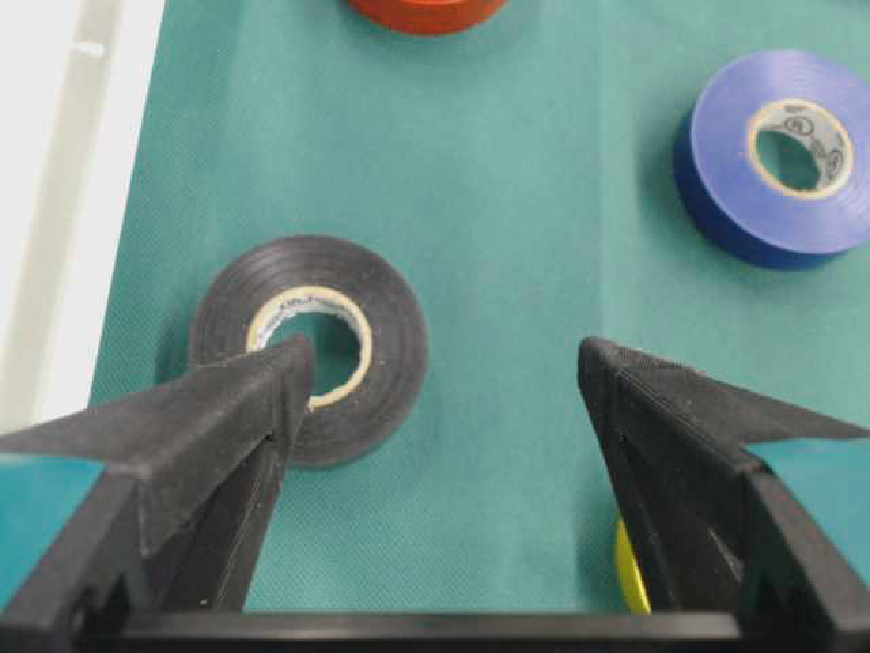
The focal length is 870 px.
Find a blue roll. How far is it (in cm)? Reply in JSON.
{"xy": [795, 94], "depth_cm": 28.4}
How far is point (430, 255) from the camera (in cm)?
27.9
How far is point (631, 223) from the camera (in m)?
0.29
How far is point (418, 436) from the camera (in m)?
0.26
